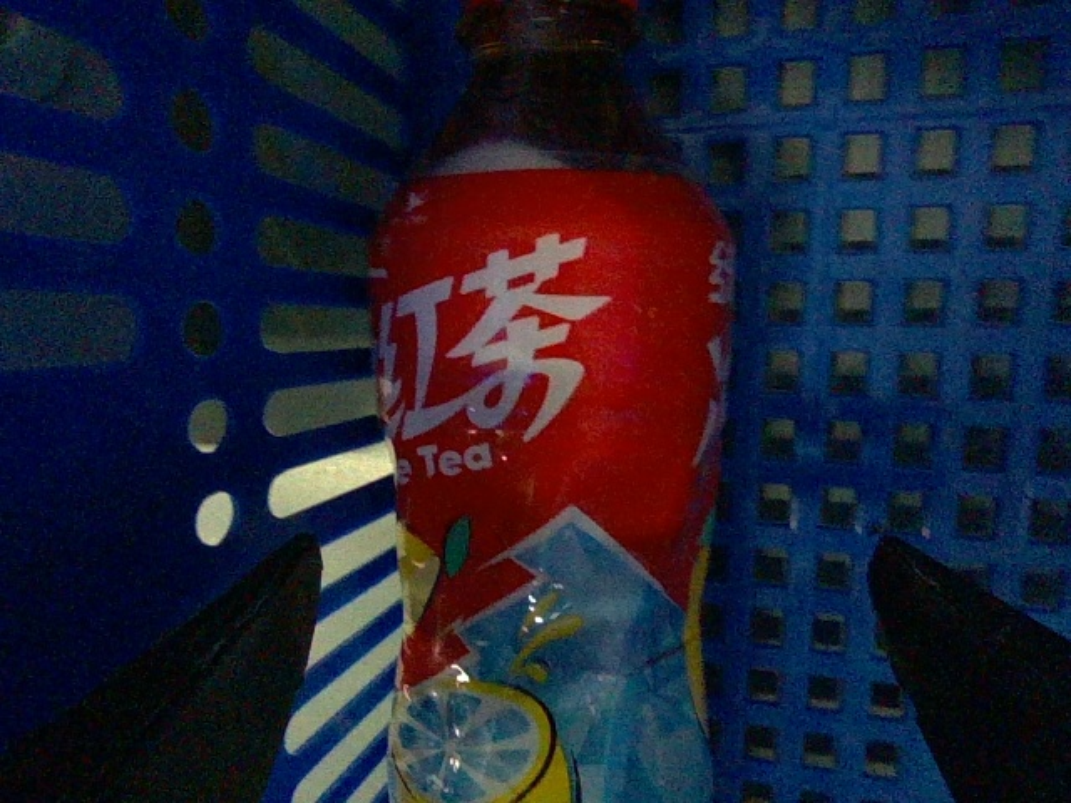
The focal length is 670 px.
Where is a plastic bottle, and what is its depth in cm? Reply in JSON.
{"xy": [536, 454], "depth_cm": 10.1}
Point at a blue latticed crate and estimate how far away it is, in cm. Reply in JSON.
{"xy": [871, 253], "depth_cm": 13.9}
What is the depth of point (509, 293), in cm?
9.9
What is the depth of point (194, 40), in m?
0.088
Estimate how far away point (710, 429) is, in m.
0.111
